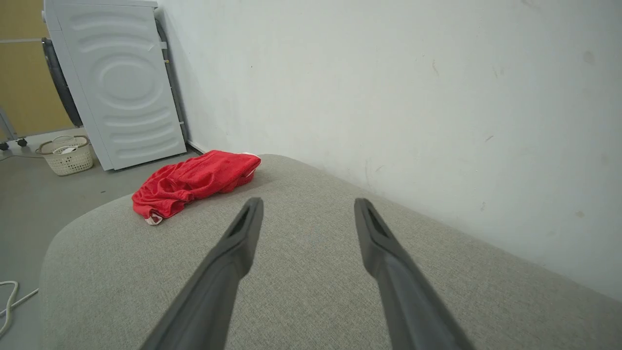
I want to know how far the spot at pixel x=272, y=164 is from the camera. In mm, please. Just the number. 594
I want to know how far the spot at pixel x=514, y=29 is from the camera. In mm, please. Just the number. 332
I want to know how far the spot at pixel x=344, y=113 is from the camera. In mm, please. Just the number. 617
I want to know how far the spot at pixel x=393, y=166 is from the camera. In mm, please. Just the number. 558
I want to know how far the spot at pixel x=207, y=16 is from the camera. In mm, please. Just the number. 981
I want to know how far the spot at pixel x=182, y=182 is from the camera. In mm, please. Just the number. 427
